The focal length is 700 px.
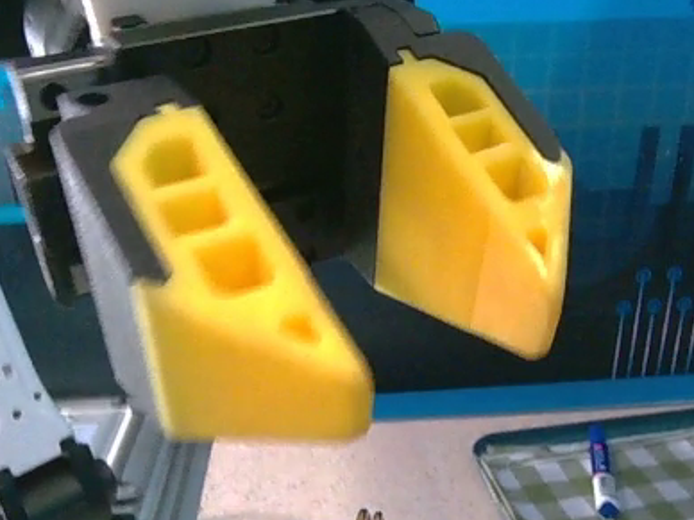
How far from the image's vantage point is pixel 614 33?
2.318 feet

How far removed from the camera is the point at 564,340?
82.8 cm

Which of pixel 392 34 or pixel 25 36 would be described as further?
pixel 25 36

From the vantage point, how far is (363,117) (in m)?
0.160

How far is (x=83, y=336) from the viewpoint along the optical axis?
0.793 metres

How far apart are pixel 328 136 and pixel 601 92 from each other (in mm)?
633

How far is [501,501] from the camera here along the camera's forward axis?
2.030ft

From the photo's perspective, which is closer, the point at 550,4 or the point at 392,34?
the point at 392,34

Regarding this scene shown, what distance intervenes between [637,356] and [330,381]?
0.827 m

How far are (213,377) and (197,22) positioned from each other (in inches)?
3.17

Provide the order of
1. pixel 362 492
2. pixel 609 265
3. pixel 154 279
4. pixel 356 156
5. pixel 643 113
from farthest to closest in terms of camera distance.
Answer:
pixel 609 265 → pixel 643 113 → pixel 362 492 → pixel 356 156 → pixel 154 279

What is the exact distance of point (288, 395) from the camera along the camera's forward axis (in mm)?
107

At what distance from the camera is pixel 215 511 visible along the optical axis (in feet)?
2.089

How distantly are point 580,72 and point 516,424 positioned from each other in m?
0.374

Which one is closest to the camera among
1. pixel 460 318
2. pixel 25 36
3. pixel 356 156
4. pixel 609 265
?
pixel 460 318

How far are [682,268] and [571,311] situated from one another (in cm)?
13.5

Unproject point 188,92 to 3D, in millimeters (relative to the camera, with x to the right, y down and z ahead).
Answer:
(-33, -35, 147)

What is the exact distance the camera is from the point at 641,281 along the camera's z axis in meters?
0.806

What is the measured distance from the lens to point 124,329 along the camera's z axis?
11.8 cm

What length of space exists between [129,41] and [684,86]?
72.0 cm

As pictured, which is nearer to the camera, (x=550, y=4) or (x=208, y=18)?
(x=208, y=18)

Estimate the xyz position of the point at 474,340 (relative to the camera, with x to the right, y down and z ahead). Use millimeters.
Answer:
(150, 95, 820)

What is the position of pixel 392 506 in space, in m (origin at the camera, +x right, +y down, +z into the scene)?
(0.042, 0.228, 0.634)
